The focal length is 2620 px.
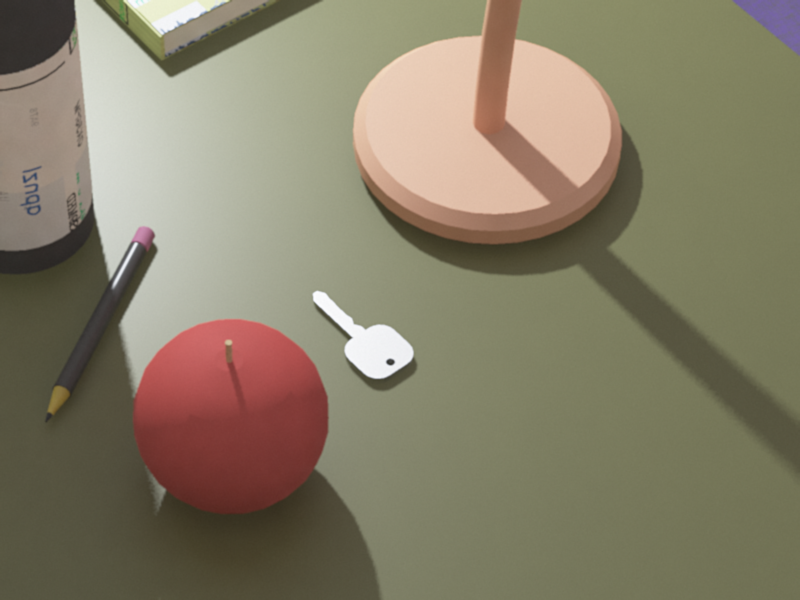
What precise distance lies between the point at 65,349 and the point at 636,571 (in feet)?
0.804

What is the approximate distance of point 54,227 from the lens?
1.058 meters

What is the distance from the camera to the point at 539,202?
108.1 cm

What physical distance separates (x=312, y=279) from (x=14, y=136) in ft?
0.462

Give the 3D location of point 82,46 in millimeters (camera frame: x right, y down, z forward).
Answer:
(-140, -112, 1158)

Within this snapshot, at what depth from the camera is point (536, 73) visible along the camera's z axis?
1.129 metres

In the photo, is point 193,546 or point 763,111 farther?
point 763,111

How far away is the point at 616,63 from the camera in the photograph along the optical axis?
1160mm

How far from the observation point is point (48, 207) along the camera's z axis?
3.437 feet

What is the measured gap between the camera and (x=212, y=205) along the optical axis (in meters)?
1.099

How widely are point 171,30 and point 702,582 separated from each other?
348 mm

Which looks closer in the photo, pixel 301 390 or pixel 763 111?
pixel 301 390

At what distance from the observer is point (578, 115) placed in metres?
1.114

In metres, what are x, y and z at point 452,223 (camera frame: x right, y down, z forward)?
(0.022, -0.031, 1.078)

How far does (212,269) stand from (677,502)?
0.216 meters

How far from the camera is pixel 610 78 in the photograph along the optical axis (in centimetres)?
115.4

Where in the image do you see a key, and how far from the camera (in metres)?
(369, 345), 1.049 metres

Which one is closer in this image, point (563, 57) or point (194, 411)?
point (194, 411)
